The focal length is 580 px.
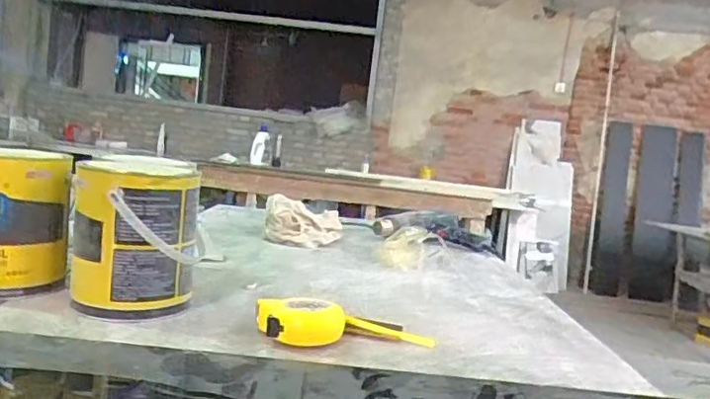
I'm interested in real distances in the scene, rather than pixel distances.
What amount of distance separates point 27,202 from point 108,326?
0.583 ft

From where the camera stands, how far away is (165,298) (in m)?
0.670

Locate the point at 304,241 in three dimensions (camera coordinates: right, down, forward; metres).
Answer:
(-0.105, 0.087, 1.200)

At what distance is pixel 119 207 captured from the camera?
0.622 m

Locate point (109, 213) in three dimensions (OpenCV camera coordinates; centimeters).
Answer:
(-26.5, 1.5, 62.7)

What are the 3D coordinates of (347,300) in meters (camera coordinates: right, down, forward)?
(-0.011, 0.148, 0.850)

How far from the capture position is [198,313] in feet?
2.304

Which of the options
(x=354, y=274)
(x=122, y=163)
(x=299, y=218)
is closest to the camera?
(x=122, y=163)

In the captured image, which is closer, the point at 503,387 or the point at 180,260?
the point at 503,387

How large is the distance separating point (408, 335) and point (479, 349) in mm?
86

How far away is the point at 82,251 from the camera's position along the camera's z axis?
654 mm

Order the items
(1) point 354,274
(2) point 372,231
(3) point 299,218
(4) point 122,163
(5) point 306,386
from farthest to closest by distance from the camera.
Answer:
(2) point 372,231
(3) point 299,218
(1) point 354,274
(4) point 122,163
(5) point 306,386

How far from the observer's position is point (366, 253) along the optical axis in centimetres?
118.0

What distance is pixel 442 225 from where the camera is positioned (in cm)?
141.5

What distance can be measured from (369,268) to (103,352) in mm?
577

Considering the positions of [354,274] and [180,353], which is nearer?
[180,353]

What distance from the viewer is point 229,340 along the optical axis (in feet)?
2.096

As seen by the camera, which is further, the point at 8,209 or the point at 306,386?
the point at 8,209

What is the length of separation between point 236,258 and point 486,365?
511 millimetres

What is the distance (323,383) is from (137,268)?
0.845 ft

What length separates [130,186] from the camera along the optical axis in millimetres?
626

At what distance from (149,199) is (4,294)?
21.2 cm

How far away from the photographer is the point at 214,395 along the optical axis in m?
0.490
